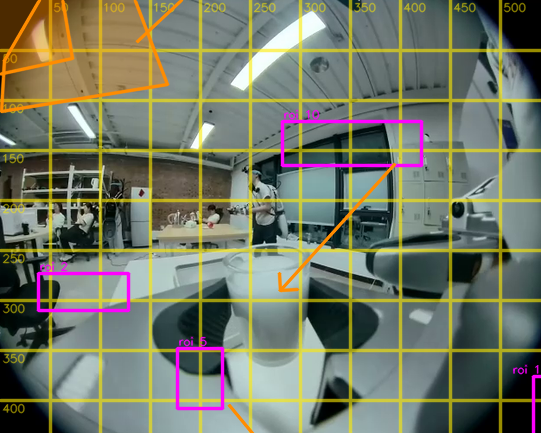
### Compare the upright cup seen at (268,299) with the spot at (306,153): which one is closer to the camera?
The upright cup seen at (268,299) is nearer.

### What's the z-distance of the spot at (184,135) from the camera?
Estimated at 203 centimetres.

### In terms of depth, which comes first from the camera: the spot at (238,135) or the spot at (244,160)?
The spot at (238,135) is closest.

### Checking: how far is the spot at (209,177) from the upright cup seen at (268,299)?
406 centimetres or so.

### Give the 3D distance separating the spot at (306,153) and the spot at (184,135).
Around 246 centimetres.

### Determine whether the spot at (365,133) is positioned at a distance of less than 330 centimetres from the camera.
Yes.

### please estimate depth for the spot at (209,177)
355 centimetres from the camera.

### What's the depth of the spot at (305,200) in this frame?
243 centimetres or so.

